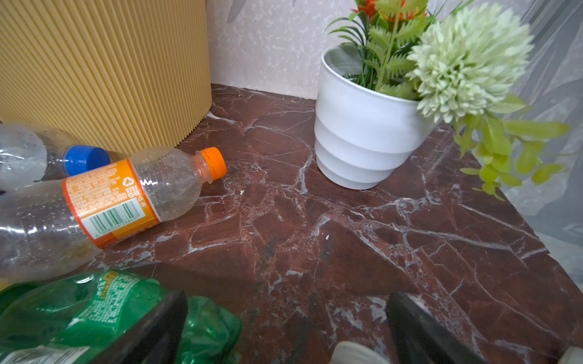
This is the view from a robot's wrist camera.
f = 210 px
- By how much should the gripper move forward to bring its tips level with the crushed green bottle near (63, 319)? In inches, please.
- ~0.5in
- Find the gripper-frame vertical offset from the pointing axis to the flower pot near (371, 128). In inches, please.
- 1.9in up
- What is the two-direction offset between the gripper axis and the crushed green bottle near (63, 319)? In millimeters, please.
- 126mm left, then 31mm down
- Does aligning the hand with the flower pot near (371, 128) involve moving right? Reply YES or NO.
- YES
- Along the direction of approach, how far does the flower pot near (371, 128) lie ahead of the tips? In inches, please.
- ~4.4in
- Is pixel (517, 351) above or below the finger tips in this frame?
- below
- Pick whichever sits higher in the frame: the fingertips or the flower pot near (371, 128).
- the flower pot near (371, 128)
